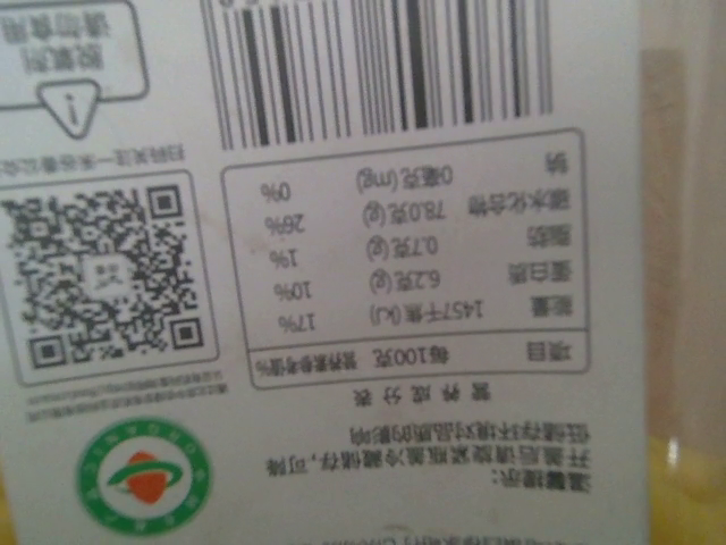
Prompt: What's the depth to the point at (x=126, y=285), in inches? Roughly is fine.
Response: 3

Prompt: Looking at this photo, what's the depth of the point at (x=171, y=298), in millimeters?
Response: 72

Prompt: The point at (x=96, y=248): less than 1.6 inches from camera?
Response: no

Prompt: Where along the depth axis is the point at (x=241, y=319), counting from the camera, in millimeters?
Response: 73

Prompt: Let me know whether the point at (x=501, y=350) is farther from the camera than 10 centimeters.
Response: no

